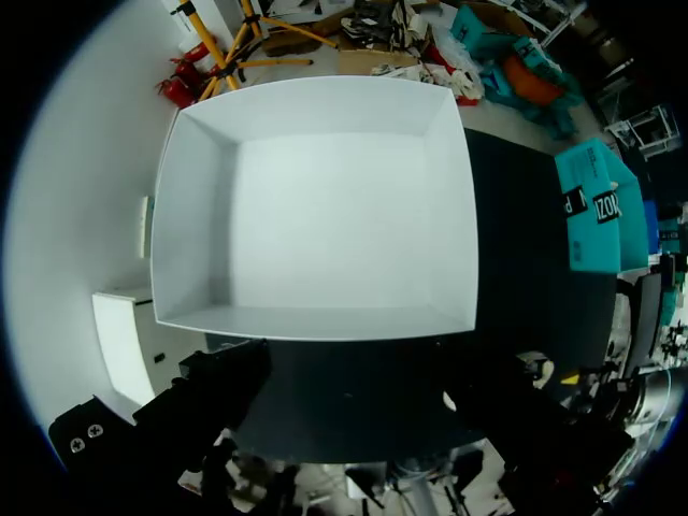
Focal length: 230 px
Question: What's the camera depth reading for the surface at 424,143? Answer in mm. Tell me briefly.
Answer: From where the picture was taken, the surface at 424,143 is about 333 mm away.

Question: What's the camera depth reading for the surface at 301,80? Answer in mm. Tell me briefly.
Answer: From where the picture was taken, the surface at 301,80 is about 204 mm away.

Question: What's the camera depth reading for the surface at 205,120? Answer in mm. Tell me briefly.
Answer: From where the picture was taken, the surface at 205,120 is about 246 mm away.

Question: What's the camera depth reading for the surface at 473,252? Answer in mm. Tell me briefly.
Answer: From where the picture was taken, the surface at 473,252 is about 211 mm away.

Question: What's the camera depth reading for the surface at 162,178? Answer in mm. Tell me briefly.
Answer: From where the picture was taken, the surface at 162,178 is about 207 mm away.

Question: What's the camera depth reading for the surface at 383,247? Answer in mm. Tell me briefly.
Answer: From where the picture was taken, the surface at 383,247 is about 344 mm away.

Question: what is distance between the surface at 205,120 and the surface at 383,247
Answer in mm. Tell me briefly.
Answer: distance from the surface at 205,120 to the surface at 383,247 is roughly 350 mm

